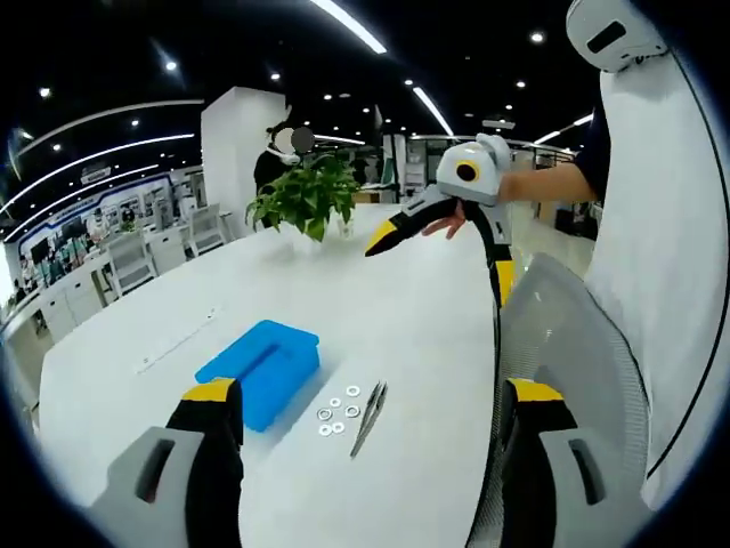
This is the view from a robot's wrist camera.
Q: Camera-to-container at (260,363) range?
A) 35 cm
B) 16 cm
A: A)
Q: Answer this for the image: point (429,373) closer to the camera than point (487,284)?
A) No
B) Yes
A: B)
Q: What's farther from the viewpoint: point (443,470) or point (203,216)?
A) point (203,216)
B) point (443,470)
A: A)
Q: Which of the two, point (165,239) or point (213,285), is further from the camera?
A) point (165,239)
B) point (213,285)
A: A)
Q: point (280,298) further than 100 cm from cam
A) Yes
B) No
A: B)
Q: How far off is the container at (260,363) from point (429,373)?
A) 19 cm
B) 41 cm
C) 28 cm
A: C)
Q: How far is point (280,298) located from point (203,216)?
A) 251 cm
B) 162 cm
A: A)
